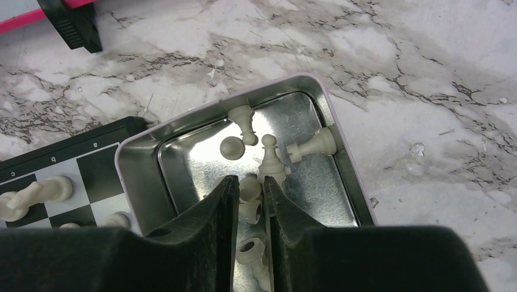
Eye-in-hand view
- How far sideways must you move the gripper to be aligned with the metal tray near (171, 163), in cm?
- Left by 5.6 cm.
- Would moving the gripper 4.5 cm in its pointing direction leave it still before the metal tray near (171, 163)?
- No.
